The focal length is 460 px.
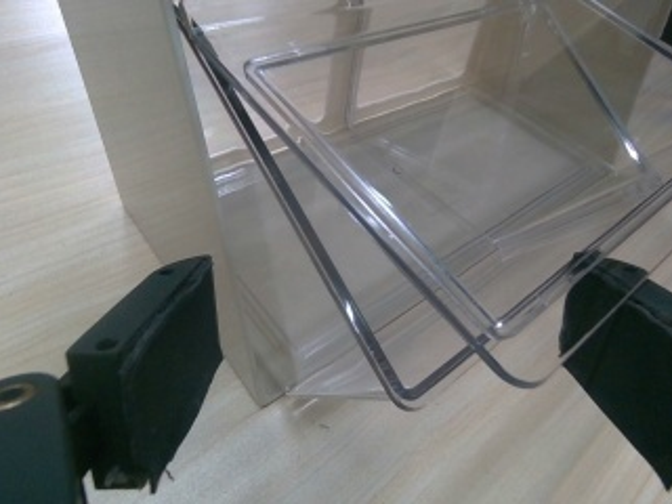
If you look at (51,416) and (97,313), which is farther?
(97,313)

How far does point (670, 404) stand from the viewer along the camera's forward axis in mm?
68

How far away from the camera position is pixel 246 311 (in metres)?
0.142

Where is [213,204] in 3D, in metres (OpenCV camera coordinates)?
(-0.031, -0.012, 0.115)

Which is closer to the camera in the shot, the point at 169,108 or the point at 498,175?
the point at 169,108

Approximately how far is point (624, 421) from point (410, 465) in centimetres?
9.3

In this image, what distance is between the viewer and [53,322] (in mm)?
176

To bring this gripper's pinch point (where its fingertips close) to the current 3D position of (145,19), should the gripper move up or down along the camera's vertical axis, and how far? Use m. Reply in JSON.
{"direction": "up", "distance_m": 0.060}

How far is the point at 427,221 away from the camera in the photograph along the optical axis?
237mm

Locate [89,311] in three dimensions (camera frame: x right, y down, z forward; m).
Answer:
(-0.098, 0.024, 0.181)

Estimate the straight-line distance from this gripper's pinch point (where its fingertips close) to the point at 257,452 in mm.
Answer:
81

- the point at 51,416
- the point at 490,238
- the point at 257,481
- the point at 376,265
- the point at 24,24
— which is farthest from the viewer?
the point at 24,24

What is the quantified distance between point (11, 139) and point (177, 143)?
185mm

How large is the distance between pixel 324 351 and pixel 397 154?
141 millimetres

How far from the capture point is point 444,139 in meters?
0.287

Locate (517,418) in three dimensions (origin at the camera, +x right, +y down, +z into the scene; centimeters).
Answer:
(6.9, 6.4, 17.2)

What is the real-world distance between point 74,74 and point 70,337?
7.85 inches

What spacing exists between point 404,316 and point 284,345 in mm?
54

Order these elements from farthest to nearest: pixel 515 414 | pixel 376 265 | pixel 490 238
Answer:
pixel 490 238 → pixel 376 265 → pixel 515 414

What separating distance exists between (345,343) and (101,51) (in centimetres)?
13.1

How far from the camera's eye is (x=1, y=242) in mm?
198

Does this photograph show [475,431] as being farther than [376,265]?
No

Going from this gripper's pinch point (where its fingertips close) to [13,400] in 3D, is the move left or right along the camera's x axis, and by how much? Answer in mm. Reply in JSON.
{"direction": "left", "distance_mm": 53}

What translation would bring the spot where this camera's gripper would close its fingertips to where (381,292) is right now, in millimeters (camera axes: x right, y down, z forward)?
(9, 11, 90)

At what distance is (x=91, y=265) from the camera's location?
0.642 feet

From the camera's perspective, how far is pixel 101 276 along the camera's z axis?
19.3 cm

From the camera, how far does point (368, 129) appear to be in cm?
28.5
